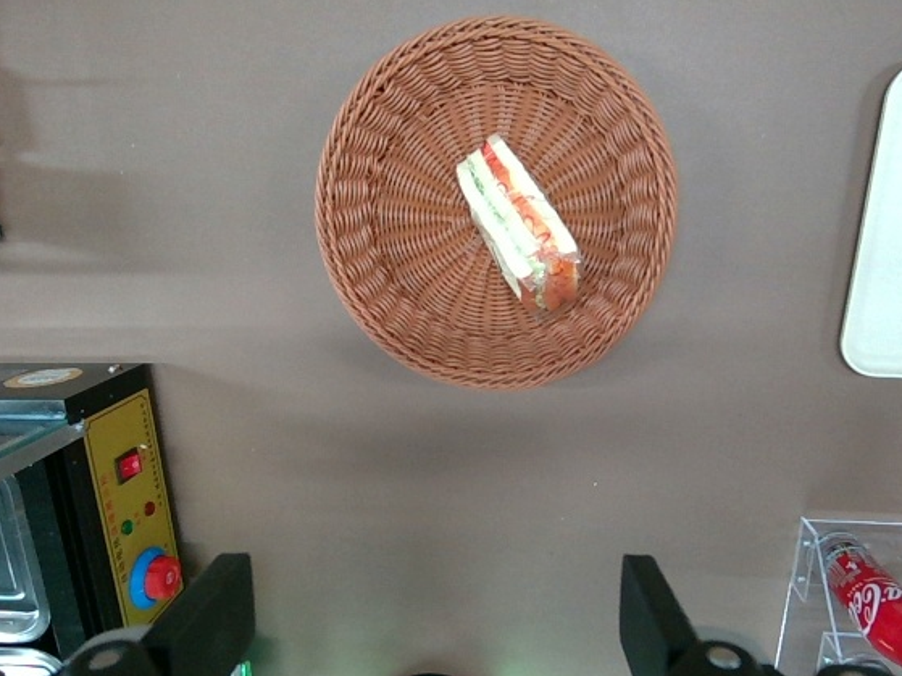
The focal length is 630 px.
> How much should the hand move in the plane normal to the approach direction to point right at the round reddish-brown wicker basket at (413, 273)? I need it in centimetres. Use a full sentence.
In gripper coordinates, pointing the fingers straight at the round reddish-brown wicker basket at (413, 273) calls for a shift of 5.3 centimetres to the left and 6.5 centimetres up.
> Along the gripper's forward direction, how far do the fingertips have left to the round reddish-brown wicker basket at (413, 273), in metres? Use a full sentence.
The fingertips would draw level with the round reddish-brown wicker basket at (413, 273) after a forward move of 0.416 metres.
